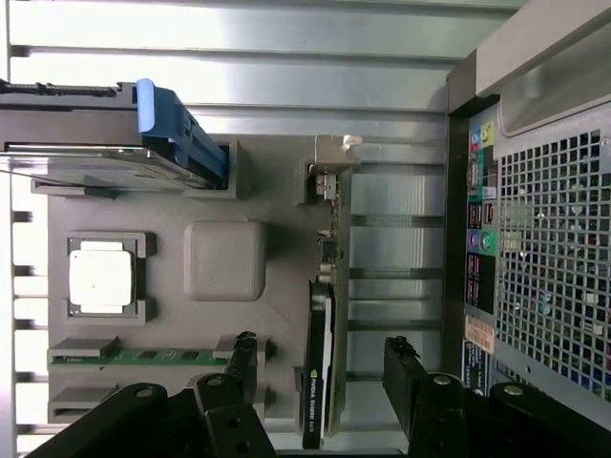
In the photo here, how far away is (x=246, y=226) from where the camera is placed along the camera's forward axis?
0.14 m

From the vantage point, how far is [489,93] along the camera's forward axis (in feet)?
0.73

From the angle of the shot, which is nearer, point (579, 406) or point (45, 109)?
point (45, 109)

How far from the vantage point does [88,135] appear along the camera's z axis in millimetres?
122

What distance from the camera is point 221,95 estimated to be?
0.28 metres

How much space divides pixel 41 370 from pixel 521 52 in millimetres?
372

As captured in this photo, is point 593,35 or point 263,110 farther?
point 263,110

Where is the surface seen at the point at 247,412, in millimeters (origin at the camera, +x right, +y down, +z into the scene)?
(-13, 41, 85)

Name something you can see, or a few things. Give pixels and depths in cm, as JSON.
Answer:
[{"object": "gpu", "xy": [317, 320], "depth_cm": 20.2}]

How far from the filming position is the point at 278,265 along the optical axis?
27.6 cm

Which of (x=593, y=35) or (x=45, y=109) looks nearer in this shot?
(x=45, y=109)

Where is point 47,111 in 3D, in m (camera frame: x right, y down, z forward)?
(-0.084, -0.040, 0.121)

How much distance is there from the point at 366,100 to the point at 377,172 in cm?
5.4

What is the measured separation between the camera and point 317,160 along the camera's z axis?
15.4cm

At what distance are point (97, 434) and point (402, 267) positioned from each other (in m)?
0.24

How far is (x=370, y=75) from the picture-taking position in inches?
10.98

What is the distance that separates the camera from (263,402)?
257 millimetres

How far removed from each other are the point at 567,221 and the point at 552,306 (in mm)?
42
